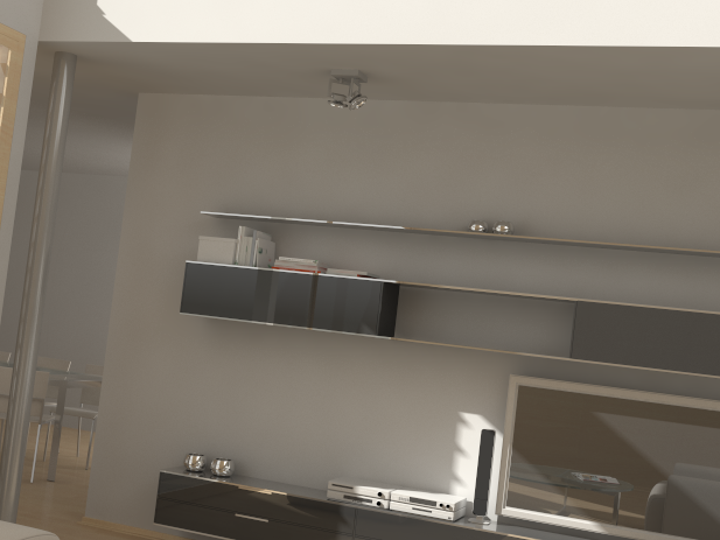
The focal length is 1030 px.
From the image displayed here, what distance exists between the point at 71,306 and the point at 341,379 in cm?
589

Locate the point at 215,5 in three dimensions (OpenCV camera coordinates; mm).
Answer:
(-715, -1308, 5083)

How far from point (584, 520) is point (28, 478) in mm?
4278

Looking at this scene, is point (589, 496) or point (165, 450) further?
point (165, 450)

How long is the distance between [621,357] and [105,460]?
10.4 feet

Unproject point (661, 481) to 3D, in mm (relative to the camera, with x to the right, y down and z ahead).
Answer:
(1483, 1042, 5168)

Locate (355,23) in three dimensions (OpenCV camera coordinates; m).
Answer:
(-0.02, -1.15, 4.83)

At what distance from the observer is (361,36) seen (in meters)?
4.81

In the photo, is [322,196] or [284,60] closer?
[284,60]

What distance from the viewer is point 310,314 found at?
5.63m

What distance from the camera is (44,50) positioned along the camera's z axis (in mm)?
5614

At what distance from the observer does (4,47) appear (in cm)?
517

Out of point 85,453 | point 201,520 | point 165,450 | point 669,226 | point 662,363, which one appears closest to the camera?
point 662,363

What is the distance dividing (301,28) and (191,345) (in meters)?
2.17

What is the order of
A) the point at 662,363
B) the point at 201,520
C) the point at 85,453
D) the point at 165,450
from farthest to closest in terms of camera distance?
the point at 85,453
the point at 165,450
the point at 201,520
the point at 662,363

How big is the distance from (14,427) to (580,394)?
2.98 meters

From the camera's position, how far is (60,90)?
5579 millimetres

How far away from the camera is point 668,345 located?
197 inches

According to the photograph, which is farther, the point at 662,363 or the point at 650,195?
the point at 650,195

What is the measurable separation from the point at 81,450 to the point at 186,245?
150 inches

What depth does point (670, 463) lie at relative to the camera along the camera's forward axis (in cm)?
516

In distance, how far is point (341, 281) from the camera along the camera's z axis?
5589 millimetres

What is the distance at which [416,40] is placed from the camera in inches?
186
